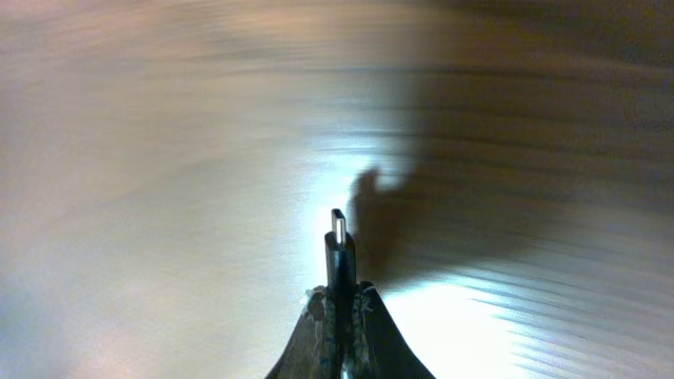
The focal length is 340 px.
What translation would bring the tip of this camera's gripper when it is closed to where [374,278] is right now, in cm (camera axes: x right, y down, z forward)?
(1.2, -0.9, 0.3)

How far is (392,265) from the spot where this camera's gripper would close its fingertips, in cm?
2.1

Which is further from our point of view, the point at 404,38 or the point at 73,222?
the point at 73,222

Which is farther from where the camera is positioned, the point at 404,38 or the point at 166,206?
the point at 166,206

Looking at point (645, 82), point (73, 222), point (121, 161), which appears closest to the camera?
point (645, 82)

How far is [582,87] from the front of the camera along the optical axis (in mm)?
63

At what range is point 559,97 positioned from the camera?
0.214ft

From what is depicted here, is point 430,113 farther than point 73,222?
No

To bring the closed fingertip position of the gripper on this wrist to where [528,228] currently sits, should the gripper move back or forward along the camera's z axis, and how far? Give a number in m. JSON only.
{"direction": "back", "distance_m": 0.018}

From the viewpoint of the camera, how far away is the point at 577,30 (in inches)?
2.37

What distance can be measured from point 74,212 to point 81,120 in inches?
1.70

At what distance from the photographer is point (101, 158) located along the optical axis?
115 mm

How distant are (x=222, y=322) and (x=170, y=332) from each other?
3.3 cm

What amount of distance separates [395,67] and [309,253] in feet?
0.188

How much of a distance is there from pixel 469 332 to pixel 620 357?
0.113ft

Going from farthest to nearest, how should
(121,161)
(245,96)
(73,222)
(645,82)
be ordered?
(73,222)
(121,161)
(245,96)
(645,82)

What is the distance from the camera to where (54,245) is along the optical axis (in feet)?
0.487

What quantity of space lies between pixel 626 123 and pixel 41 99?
0.162m

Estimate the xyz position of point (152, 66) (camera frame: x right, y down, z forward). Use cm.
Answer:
(-5.0, -3.3, 9.3)

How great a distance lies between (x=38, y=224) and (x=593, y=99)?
197 millimetres

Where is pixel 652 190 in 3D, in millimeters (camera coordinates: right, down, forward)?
(62, 0, 66)

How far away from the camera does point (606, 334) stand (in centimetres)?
8.1

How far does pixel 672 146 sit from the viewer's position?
6.3cm

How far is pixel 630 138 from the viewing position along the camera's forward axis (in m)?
0.064

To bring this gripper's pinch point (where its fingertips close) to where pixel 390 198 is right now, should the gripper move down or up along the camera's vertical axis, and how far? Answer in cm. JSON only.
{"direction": "up", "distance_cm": 3.2}

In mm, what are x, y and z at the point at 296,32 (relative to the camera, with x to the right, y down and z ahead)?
(-8, -35, 77)

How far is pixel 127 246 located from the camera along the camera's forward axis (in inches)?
5.13
